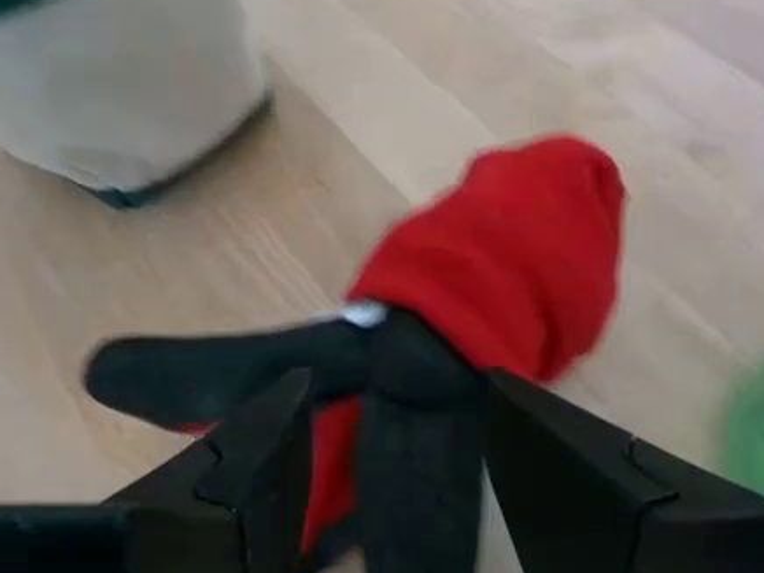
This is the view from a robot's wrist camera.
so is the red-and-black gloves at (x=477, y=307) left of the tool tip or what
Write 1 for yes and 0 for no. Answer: 0
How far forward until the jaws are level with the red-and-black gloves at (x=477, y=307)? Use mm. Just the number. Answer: 30
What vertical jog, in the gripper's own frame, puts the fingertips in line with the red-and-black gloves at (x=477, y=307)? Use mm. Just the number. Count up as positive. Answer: 5
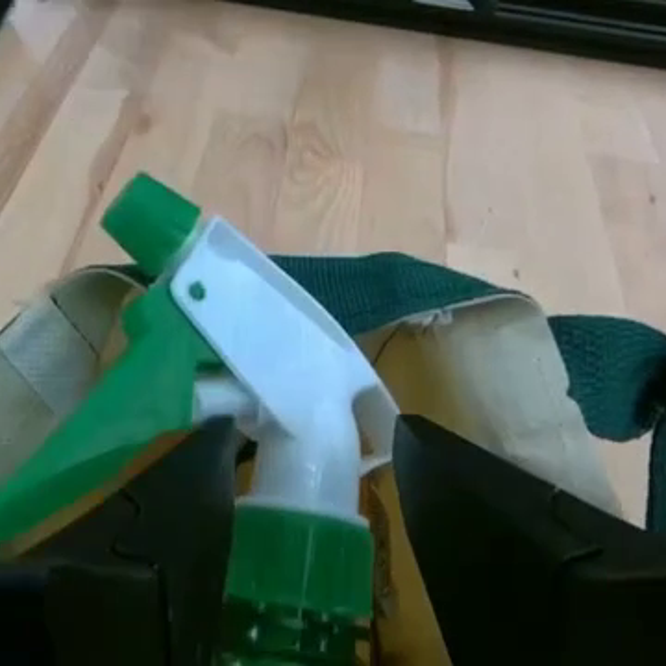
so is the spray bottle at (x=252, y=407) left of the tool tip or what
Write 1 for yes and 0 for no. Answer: 1
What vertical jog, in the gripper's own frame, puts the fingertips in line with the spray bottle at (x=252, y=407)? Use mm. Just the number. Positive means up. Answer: 6
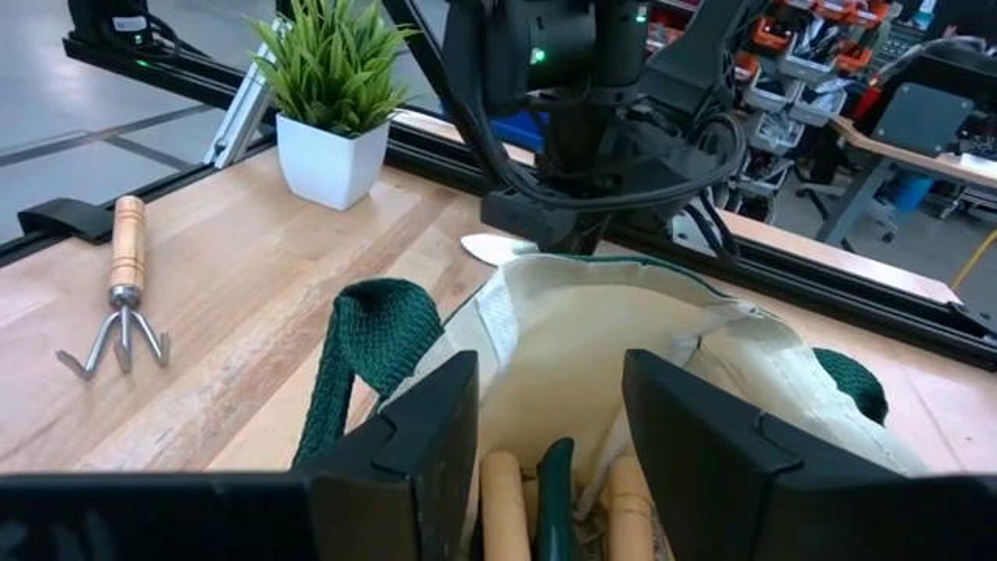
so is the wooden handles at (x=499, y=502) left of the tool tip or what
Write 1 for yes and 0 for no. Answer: 1
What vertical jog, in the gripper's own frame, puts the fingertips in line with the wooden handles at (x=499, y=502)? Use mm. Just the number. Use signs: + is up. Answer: -94
